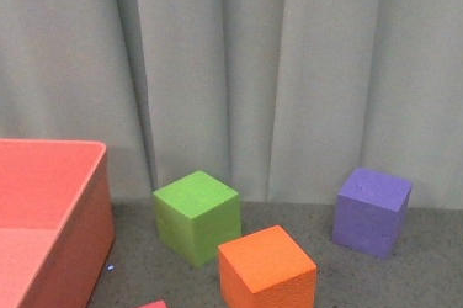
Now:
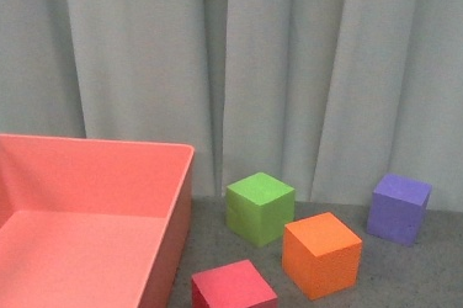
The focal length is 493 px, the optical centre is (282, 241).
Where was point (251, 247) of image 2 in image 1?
[187, 267]
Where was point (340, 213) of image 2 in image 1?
[301, 218]
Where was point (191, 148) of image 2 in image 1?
[102, 145]
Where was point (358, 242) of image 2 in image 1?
[312, 267]
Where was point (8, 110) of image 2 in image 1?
out of view
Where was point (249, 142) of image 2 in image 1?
[185, 133]
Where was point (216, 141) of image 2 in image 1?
[146, 132]
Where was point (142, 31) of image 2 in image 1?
out of view
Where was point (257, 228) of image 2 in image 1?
[191, 245]
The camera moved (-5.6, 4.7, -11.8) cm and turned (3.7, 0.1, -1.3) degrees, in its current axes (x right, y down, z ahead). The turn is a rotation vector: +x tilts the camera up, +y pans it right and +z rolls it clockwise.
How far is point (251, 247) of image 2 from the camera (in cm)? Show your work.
Match in image 1: (187, 267)
Lens distortion: small
With the camera's turn undone = (187, 267) rotated by (-3.7, -0.1, 1.3) degrees = (185, 297)
Shift in x = 185 − 251 = -66 px
Pixels from centre = 185 − 282 = -97 px
Depth = (focal length × move right − pixels from centre × move ahead) ÷ shift = (493 × (-5.6) − (-97) × (-11.8)) ÷ (-66) = (-2760.8 − 1144.6) ÷ (-66) = -3905.4 ÷ (-66) = 59.2 cm
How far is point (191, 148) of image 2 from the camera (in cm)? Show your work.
Match in image 1: (102, 145)
Lens distortion: small
With the camera's turn undone = (102, 145) rotated by (-3.7, -0.1, 1.3) degrees = (105, 174)
Shift in x = 105 − 191 = -86 px
Pixels from centre = 105 − 282 = -177 px
Depth = (focal length × move right − pixels from centre × move ahead) ÷ shift = (493 × (-5.6) − (-177) × (-11.8)) ÷ (-86) = (-2760.8 − 2088.6) ÷ (-86) = -4849.4 ÷ (-86) = 56.4 cm
